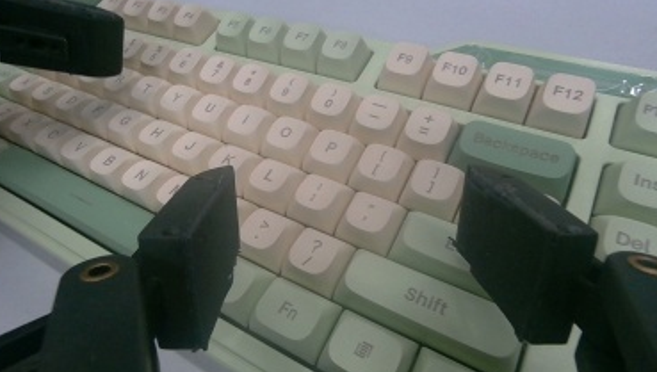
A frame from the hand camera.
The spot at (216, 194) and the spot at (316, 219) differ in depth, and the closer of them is the spot at (216, 194).
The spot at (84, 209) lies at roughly 0.140 m from the camera.
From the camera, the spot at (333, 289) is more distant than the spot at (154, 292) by 0.050 m.
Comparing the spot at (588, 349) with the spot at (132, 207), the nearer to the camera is the spot at (588, 349).
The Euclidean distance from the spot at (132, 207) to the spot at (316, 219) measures 0.070 m.
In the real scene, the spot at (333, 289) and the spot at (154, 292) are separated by 0.060 m, point to point.
